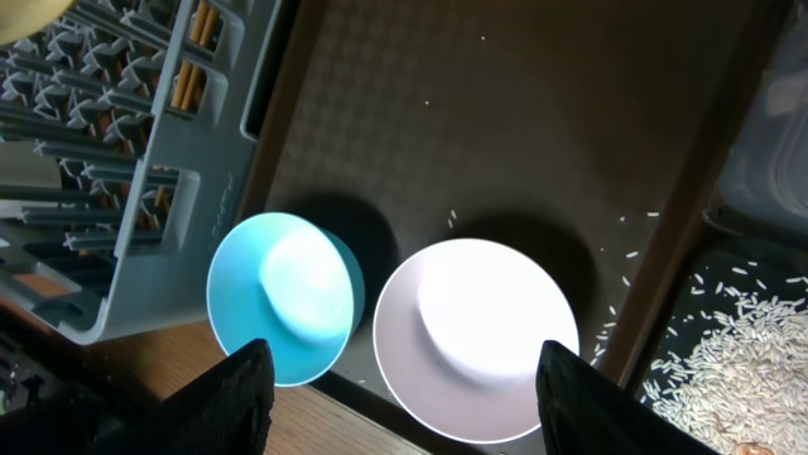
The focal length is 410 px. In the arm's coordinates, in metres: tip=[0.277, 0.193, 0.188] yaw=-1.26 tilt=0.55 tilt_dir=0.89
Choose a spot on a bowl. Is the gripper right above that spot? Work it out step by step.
Bowl: at (472, 307)
Spot straight below the gripper: (491, 285)
Gap right in the picture ≈ -0.012 m
Gap up in the picture ≈ -0.015 m
Picture right, in the arm's axes = (cos(yaw), sin(yaw)) = (cos(-1.26), sin(-1.26)) = (0.306, -0.952)
Picture up, in the arm's axes = (-sin(yaw), cos(yaw)) = (0.952, 0.306)
Move = gap right × picture right + gap up × picture up = -0.012 × (0.306, -0.952) + (-0.015) × (0.952, 0.306) = (-0.018, 0.007) m
Target = tip + move = (0.277, 0.193) + (-0.018, 0.007) = (0.259, 0.200) m
Length of the move = √((-0.018)² + 0.007²) = 0.019 m
Lined up (within 0.02 m)? 0.019 < 0.02, so yes
